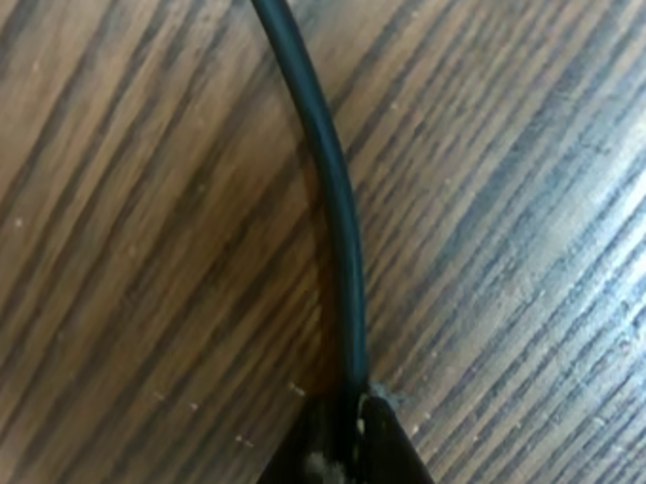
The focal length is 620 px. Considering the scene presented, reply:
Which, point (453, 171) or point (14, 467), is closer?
point (453, 171)

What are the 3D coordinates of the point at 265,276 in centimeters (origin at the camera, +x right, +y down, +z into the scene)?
(-0.8, 0.5, 9.1)

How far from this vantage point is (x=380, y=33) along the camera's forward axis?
0.079 meters

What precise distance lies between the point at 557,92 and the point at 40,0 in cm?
6.9

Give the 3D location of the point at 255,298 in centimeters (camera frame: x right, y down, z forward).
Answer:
(-1.0, 0.8, 9.2)

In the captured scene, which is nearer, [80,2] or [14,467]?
[80,2]

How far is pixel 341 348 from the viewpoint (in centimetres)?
9.4

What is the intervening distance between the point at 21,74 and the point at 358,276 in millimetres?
54

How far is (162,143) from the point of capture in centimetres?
8.6

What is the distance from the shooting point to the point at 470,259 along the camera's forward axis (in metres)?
0.088

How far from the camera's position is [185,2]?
0.260 ft

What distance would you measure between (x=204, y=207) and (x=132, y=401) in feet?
0.113

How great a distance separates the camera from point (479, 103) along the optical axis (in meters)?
0.081

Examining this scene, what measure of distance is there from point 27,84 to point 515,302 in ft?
0.246

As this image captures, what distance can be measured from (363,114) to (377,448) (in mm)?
43

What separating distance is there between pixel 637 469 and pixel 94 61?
0.102 metres

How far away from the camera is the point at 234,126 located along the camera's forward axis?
0.276 ft

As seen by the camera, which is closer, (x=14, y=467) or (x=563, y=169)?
(x=563, y=169)

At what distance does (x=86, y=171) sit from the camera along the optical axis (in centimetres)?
8.8

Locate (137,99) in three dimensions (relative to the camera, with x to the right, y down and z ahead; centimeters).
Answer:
(-2.5, -1.9, 8.4)

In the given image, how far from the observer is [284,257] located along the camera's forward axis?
90mm
